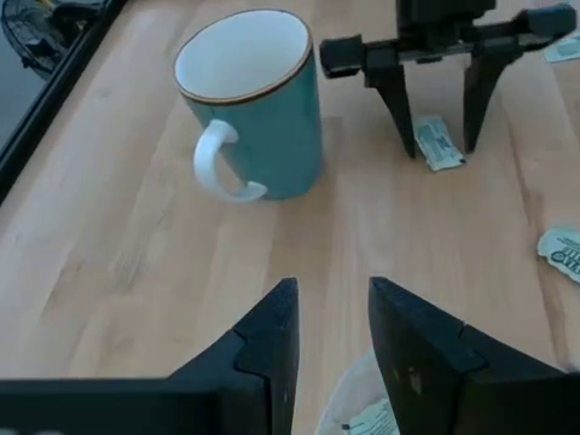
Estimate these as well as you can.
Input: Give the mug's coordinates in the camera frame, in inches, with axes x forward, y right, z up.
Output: (9.5, -1.2, 3.6)
